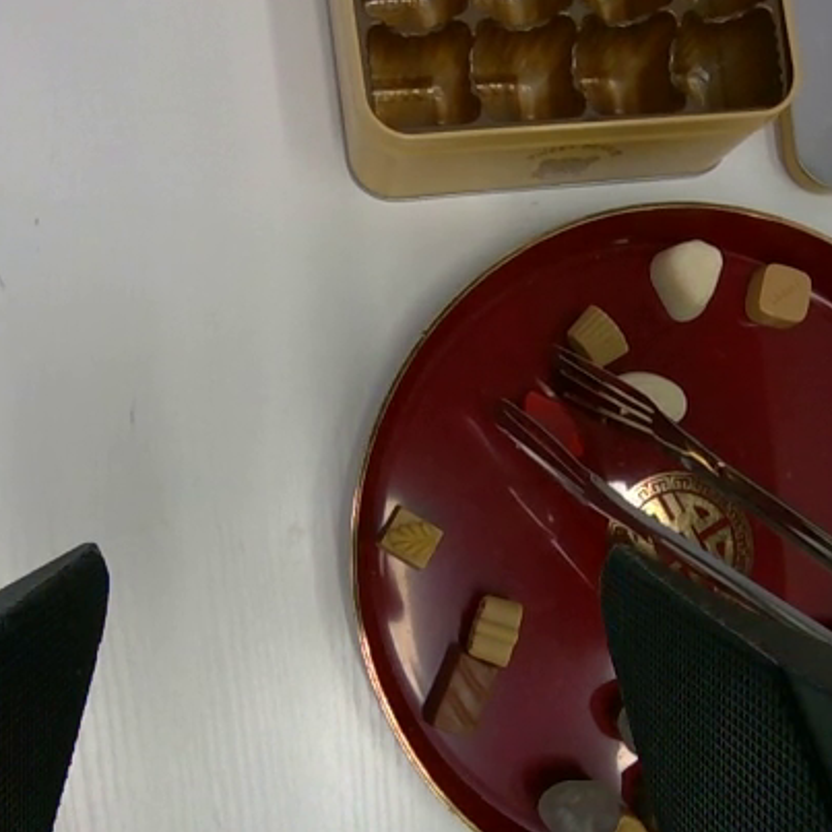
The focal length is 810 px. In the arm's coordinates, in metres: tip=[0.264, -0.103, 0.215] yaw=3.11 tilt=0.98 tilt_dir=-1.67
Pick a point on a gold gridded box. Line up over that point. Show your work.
Gold gridded box: at (482, 81)
Going straight down, the gripper lands at: (310, 564)
Error right in the picture ≈ 0.072 m
Error up in the picture ≈ 0.210 m
Picture right, in the arm's axes = (cos(yaw), sin(yaw)) = (cos(3.11), sin(3.11)) = (-1.000, 0.032)
Picture up, in the arm's axes = (-sin(yaw), cos(yaw)) = (-0.032, -1.000)
Move = error right × picture right + error up × picture up = 0.072 × (-1.000, 0.032) + 0.210 × (-0.032, -1.000) = (-0.079, -0.208) m
Goal = tip + move = (0.264, -0.103) + (-0.079, -0.208) = (0.185, -0.311) m
Length of the move = √((-0.079)² + (-0.208)²) = 0.222 m
Lined up already (within 0.02 m)? 0.222 ≥ 0.02, so no
